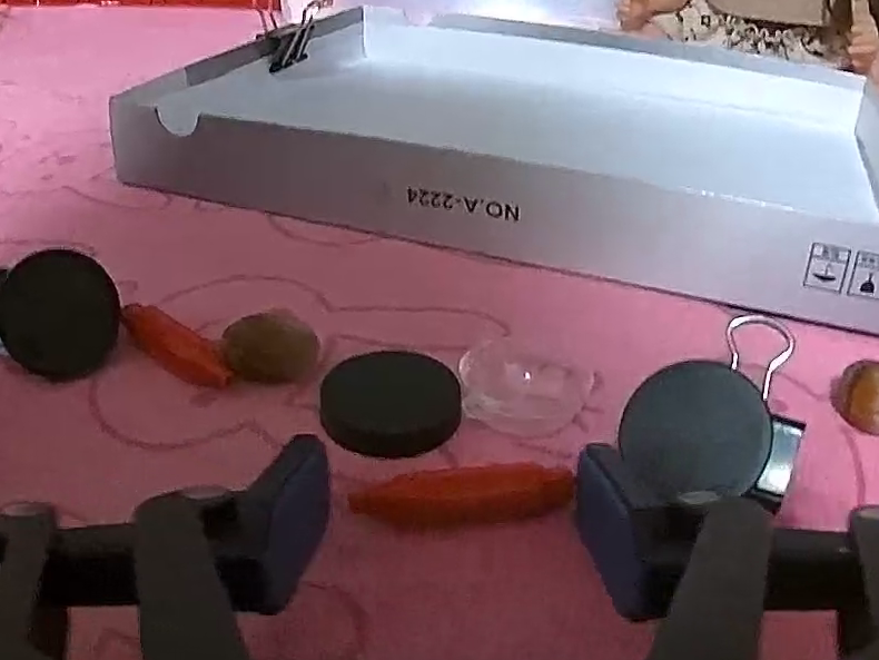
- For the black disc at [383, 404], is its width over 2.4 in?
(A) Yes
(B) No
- B
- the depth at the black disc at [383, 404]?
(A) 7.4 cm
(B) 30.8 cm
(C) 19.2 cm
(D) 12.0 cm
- C
